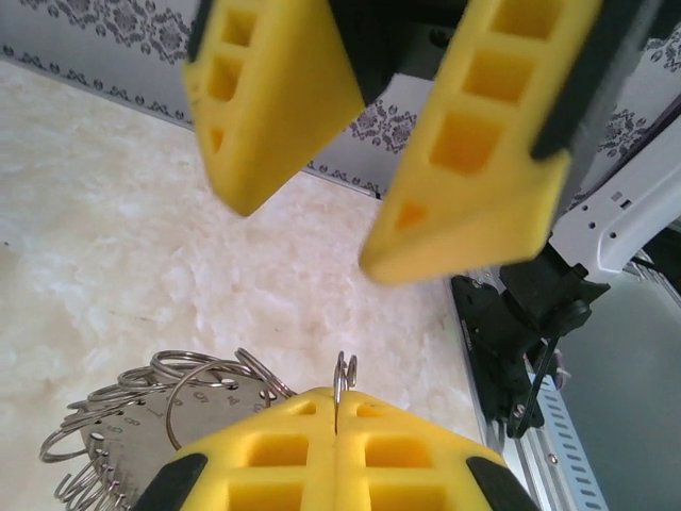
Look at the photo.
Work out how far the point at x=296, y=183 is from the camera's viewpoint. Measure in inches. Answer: 22.5
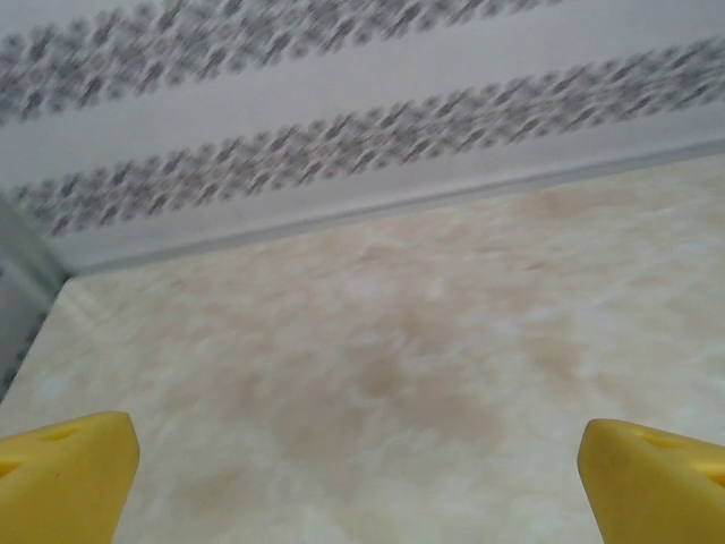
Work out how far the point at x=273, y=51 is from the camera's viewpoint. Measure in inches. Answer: 16.2
